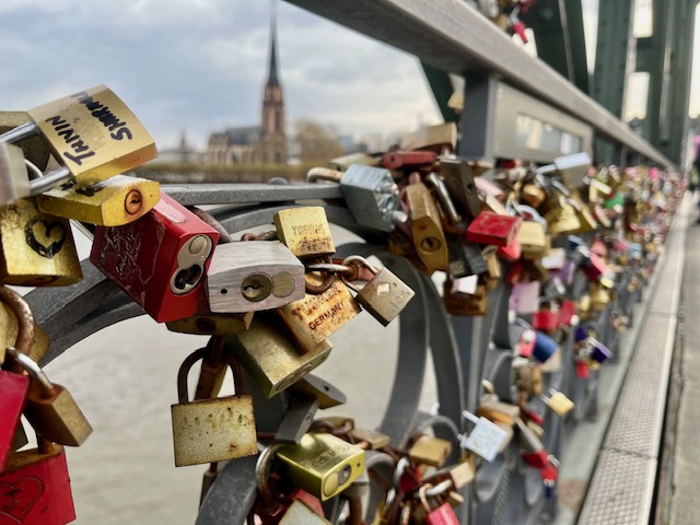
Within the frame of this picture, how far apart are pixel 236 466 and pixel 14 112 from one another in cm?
30

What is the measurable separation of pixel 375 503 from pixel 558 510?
2.97 feet

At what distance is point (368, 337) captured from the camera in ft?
11.4

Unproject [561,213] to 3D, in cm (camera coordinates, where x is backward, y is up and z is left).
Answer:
(-96, 8, -35)

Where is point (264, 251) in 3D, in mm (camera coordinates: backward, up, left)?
(-317, 6, 47)

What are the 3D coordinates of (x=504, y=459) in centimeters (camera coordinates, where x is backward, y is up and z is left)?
(-105, -36, -28)

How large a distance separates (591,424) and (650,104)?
13.1ft

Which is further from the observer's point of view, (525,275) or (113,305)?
(525,275)

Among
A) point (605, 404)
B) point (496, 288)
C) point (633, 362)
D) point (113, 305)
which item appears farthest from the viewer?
point (633, 362)

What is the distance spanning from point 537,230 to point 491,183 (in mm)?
93

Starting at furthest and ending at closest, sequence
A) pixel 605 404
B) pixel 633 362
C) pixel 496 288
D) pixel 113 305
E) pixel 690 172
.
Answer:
pixel 690 172, pixel 633 362, pixel 605 404, pixel 496 288, pixel 113 305

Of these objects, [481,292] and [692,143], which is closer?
[481,292]

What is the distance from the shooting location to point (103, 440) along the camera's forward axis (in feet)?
7.24

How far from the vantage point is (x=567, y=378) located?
1.61m

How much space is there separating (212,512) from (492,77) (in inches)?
25.4

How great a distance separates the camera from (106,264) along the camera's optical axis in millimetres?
305

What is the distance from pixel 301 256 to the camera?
15.0 inches

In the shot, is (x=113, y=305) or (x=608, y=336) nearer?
(x=113, y=305)

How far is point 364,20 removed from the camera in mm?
535

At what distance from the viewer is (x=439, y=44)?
632 mm

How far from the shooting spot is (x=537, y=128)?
1.07 metres

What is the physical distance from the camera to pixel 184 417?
1.10ft

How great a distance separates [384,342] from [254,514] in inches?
117
